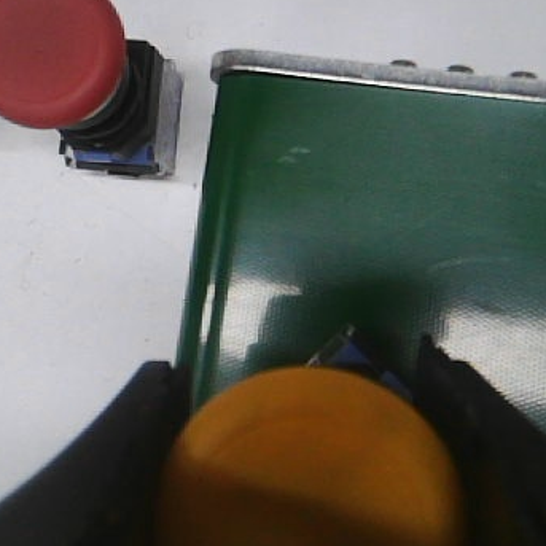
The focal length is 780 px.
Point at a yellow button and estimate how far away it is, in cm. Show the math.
Location: (308, 500)
Endpoints: (158, 508), (464, 508)
Apparent span = 464 - 158 = 306 px
Physical span ≈ 3.9 cm
Distance from the camera = focal length * physical span / apparent span = 780 * 3.9 / 306 = 9.9 cm
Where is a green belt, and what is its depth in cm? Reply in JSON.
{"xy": [507, 236], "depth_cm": 17.5}
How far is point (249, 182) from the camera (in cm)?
18.1
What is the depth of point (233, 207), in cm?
18.1
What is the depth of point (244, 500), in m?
0.095
